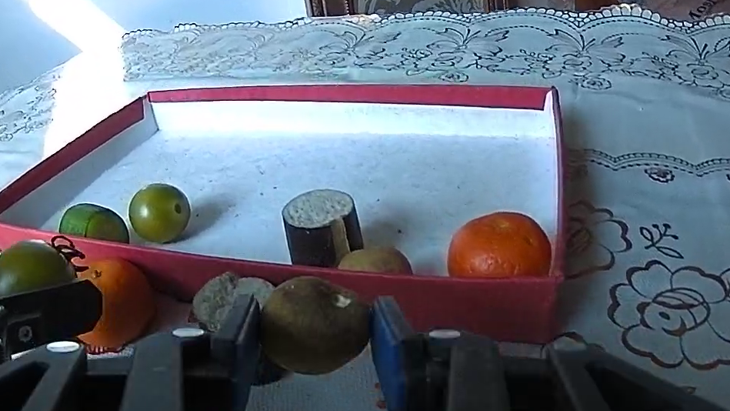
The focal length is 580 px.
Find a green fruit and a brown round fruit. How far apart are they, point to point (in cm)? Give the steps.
Green fruit: pixel (158, 210), depth ~ 30.0 cm
Brown round fruit: pixel (315, 325), depth ~ 12.9 cm
Difference in the image plane ~ 8.5 cm
Depth difference = 30.0 - 12.9 = 17.1 cm
Straight-line distance = sqrt(difference in the image plane**2 + depth difference**2) = sqrt(8.5**2 + 17.1**2) = 19.1 cm
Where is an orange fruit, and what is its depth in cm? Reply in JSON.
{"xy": [499, 245], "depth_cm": 21.7}
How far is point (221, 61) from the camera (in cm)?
63.0
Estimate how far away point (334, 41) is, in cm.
63.5
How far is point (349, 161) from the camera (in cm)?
36.3
